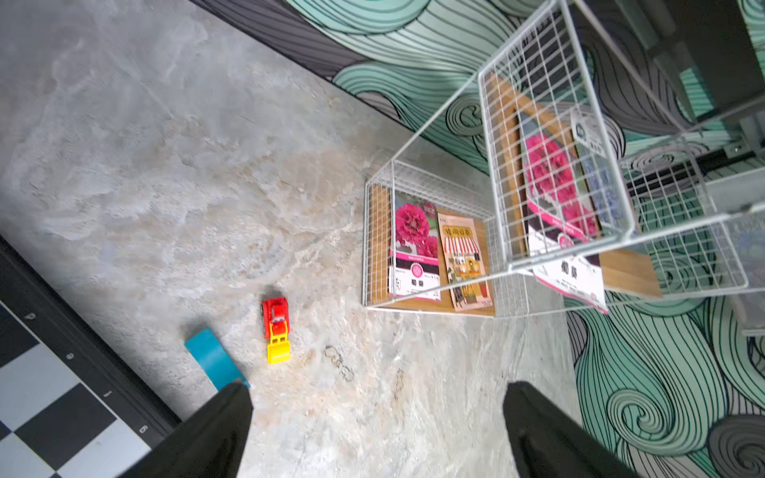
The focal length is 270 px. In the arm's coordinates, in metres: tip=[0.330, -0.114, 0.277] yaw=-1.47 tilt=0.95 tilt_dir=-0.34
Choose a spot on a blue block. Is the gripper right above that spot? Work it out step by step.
Blue block: at (210, 356)
Where the gripper would land: (258, 364)
Offset right in the picture ≈ -0.051 m
Offset up in the picture ≈ 0.009 m
Picture right, in the arm's axes = (cos(yaw), sin(yaw)) = (cos(-1.47), sin(-1.47)) = (0.101, -0.995)
Picture up, in the arm's axes = (-sin(yaw), cos(yaw)) = (0.995, 0.101)
Move = offset right × picture right + offset up × picture up = -0.051 × (0.101, -0.995) + 0.009 × (0.995, 0.101) = (0.004, 0.052) m
New position = tip + move = (0.330, -0.114) + (0.004, 0.052) = (0.334, -0.062) m
Distance to move = √(0.004² + 0.052²) = 0.052 m
Lined up (within 0.02 m)? 0.052 ≥ 0.02, so no
